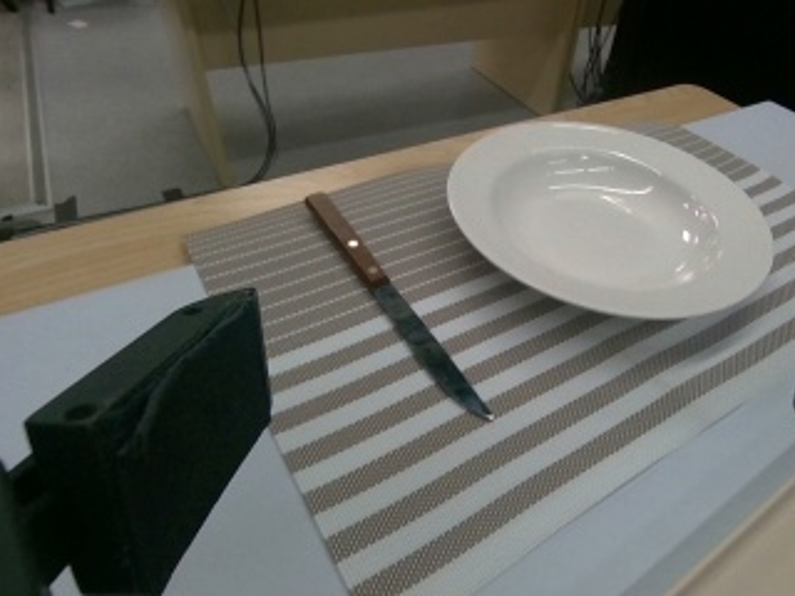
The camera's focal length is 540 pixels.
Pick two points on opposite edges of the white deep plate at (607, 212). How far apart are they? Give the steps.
Real span ≈ 20.8 cm
Opposite edges: (451, 175), (771, 266)
Span in the image = √((771 − 451)² + (266 − 175)²) = 333 px
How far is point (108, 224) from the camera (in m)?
0.375
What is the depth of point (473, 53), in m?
2.341
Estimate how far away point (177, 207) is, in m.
0.397
